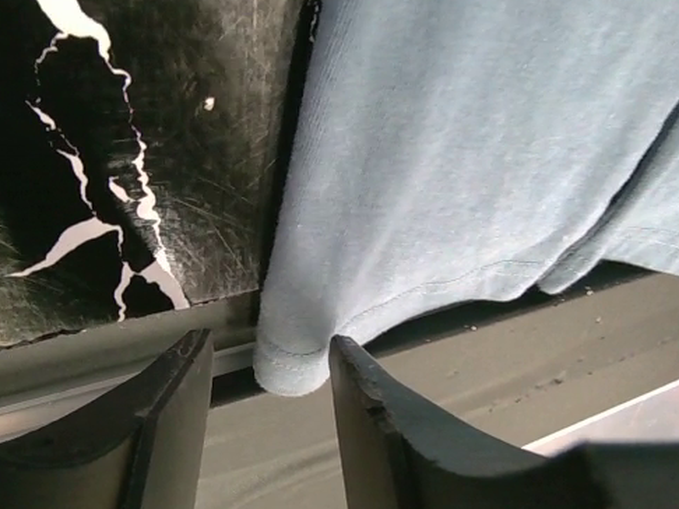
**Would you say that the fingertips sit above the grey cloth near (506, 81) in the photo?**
No.

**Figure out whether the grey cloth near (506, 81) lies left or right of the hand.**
Relative to my fingers, the grey cloth near (506, 81) is on my right.

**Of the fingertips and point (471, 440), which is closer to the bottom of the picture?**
Point (471, 440) is closer to the bottom edge than the fingertips.

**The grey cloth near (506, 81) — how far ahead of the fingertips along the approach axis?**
The fingertips would draw even with the grey cloth near (506, 81) after a forward move of 4.1 cm.

